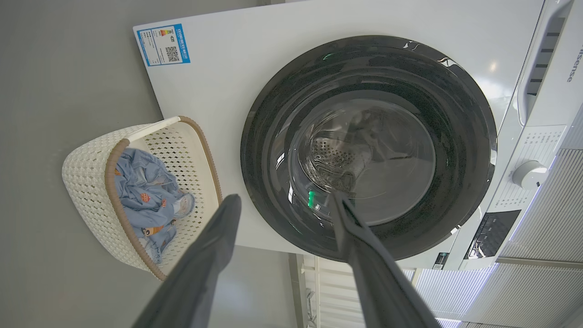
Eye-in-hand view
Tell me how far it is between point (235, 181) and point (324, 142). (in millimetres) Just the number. 230
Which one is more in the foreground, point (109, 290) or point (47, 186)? point (47, 186)
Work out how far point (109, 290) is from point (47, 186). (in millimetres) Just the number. 229
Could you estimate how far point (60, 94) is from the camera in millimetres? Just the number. 328
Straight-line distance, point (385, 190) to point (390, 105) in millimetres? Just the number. 193
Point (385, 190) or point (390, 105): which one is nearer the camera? point (390, 105)
